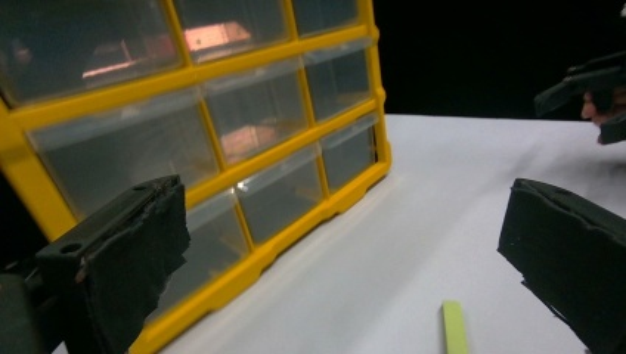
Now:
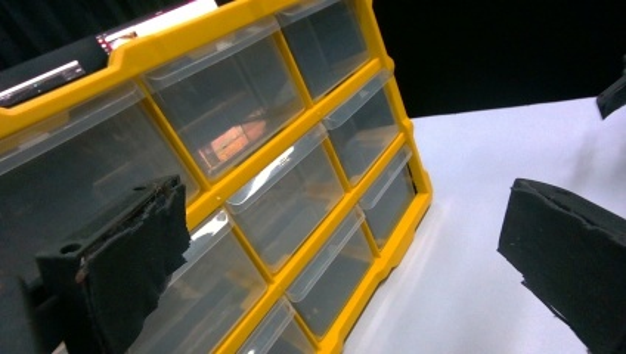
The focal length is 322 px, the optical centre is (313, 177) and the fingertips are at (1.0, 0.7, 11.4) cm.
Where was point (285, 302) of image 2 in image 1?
[231, 193]
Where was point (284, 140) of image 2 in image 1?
[265, 56]
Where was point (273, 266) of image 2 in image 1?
[228, 158]
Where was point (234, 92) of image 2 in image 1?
out of view
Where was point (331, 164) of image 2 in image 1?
[302, 96]
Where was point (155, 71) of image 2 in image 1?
out of view
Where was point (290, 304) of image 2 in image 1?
[235, 195]
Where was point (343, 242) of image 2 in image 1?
[297, 165]
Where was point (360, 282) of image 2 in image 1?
[305, 214]
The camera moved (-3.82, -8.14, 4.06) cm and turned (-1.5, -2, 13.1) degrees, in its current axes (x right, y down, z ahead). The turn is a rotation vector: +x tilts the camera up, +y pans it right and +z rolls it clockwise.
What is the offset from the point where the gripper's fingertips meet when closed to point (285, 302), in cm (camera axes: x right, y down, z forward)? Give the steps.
In image 1: (231, 193)
Lens distortion: small
With the camera's turn undone = (231, 193) rotated by (1.5, 2, -13.1) degrees = (248, 201)
Disparity in y = 201 − 302 = -101 px
Pixels from centre = 201 − 177 = 24 px
Depth = (focal length × move down − pixels from centre × move ahead) / disparity = (322 × (-8.14) − 24 × 4.06) / (-101) = (-2621.08 − 97.44) / (-101) = -2718.52 / (-101) = 26.9 cm
Right of the camera = (x − centre x) × depth / focal length = (285 − 313) × 26.9 / 322 = -2.3 cm
Down from the camera = (y − centre y) × depth / focal length = (302 − 177) × 26.9 / 322 = 10.4 cm
From the fingertips = (right, down, depth) − fingertips = (-2.3, 10.4, 26.9) − (1.0, 0.7, 11.4) = (-3.3, 9.7, 15.5) cm
Is that point where the fingertips would close? no
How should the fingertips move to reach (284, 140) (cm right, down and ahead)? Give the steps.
In image 1: (265, 56)
Lens distortion: small
With the camera's turn undone = (265, 56) rotated by (1.5, 2, -13.1) degrees = (249, 60)
Disparity in y = 60 − 140 = -80 px
Pixels from centre = 60 − 177 = -117 px
Depth = (focal length × move down − pixels from centre × move ahead) / disparity = (322 × (-8.14) − (-117) × 4.06) / (-80) = (-2621.08 − (-475.02)) / (-80) = -2146.06 / (-80) = 26.8 cm
Right of the camera = (x − centre x) × depth / focal length = (284 − 313) × 26.8 / 322 = -2.4 cm
Down from the camera = (y − centre y) × depth / focal length = (140 − 177) × 26.8 / 322 = -3.1 cm
From the fingertips = (right, down, depth) − fingertips = (-2.4, -3.1, 26.8) − (1.0, 0.7, 11.4) = (-3.4, -3.8, 15.4) cm
Is that point where the fingertips would close? no
